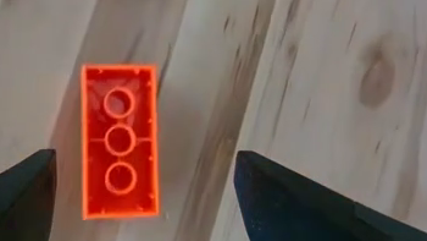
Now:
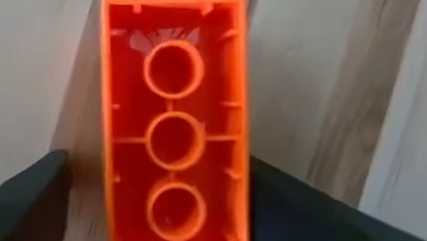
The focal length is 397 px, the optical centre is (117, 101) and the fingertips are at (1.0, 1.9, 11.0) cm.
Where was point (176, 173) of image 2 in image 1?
[121, 157]
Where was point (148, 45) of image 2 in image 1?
[106, 90]
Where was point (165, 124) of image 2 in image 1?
[114, 131]
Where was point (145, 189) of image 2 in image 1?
[104, 165]
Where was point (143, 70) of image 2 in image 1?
[103, 102]
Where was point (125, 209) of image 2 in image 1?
[93, 176]
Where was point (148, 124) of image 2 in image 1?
[106, 131]
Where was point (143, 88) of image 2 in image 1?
[103, 109]
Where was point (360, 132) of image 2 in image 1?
[225, 143]
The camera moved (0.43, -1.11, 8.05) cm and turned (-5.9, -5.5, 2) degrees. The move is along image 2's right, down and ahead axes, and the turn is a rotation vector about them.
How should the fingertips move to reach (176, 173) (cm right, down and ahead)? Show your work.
In image 1: (121, 157)
Lens distortion: small
Corrected for the turn = (121, 157) rotated by (5.9, 5.5, -2) degrees = (160, 115)
Parallax in y = 115 - 173 = -58 px
Pixels from centre = 115 - 101 = 14 px
Depth = (focal length * move down - pixels from centre * move ahead) / parallax = (397 * (-1.11) - 14 * 8.05) / (-58) = (-440.67 - 112.7) / (-58) = -553.37 / (-58) = 9.5 cm
Right of the camera = (x - centre x) * depth / focal length = (176 - 117) * 9.5 / 397 = 1.4 cm
Down from the camera = (y - centre y) * depth / focal length = (173 - 101) * 9.5 / 397 = 1.7 cm
From the fingertips = (right, down, depth) - fingertips = (1.4, 1.7, 9.5) - (1.0, 1.9, 11.0) = (0.4, -0.2, -1.5) cm
Would closing now pinch that exact spot? yes
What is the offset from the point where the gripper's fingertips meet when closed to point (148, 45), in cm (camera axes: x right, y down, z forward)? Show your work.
In image 1: (106, 90)
Lens distortion: small
Corrected for the turn = (106, 90) rotated by (5.9, 5.5, -2) degrees = (143, 48)
Parallax in x = 143 - 148 = -5 px, too small to triangulate
Estimated depth ≈ 9.3 cm
Right of the camera = (x - centre x) * depth / focal length = (148 - 117) * 9.3 / 397 = 0.7 cm
Down from the camera = (y - centre y) * depth / focal length = (45 - 101) * 9.3 / 397 = -1.3 cm
From the fingertips = (right, down, depth) - fingertips = (0.7, -1.3, 9.3) - (1.0, 1.9, 11.0) = (-0.3, -3.2, -1.7) cm
Would closing now pinch that exact spot? no
